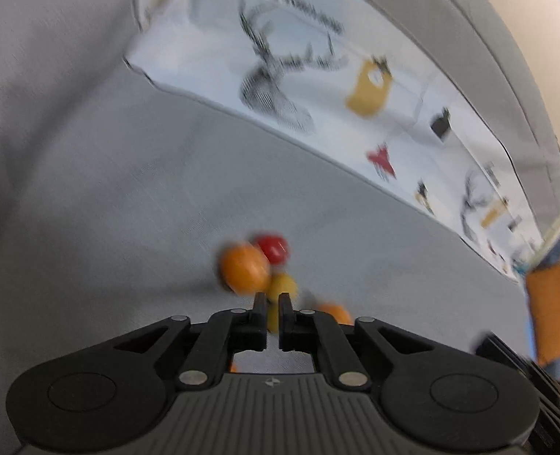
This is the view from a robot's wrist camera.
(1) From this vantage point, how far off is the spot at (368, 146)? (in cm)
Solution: I'd say 45.2 centimeters.
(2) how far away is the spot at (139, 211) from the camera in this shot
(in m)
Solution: The spot at (139, 211) sits about 0.203 meters away.
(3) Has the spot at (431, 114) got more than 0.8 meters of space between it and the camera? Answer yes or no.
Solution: no
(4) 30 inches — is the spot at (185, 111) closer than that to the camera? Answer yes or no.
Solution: yes
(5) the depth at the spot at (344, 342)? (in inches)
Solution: I'd estimate 3.1 inches.
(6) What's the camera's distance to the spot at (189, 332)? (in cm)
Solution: Somewhere near 9.0 centimeters.
